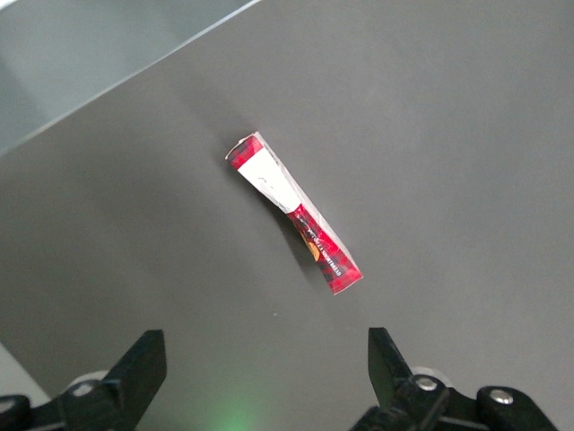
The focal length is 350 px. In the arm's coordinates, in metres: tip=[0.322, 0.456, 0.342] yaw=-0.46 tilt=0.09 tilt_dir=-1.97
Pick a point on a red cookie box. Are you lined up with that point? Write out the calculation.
Red cookie box: at (293, 213)
Spot straight below the gripper: (278, 196)
Gap right in the picture ≈ 0.019 m
Gap up in the picture ≈ 0.002 m
Picture right, in the arm's axes = (cos(yaw), sin(yaw)) = (cos(-0.46), sin(-0.46)) = (0.896, -0.444)
Picture up, in the arm's axes = (-sin(yaw), cos(yaw)) = (0.444, 0.896)
Move = gap right × picture right + gap up × picture up = 0.019 × (0.896, -0.444) + 0.002 × (0.444, 0.896) = (0.018, -0.007) m
Goal = tip + move = (0.322, 0.456) + (0.018, -0.007) = (0.340, 0.449) m
Length of the move = √(0.018² + (-0.007)²) = 0.019 m
Lined up (within 0.02 m)? 0.019 < 0.02, so yes
